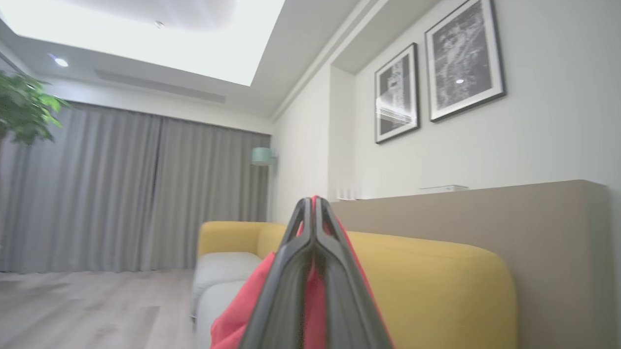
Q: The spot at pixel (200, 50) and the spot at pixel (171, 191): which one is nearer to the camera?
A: the spot at pixel (200, 50)
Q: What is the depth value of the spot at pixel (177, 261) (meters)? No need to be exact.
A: 3.0 m
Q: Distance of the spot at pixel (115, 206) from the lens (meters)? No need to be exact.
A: 2.8 m
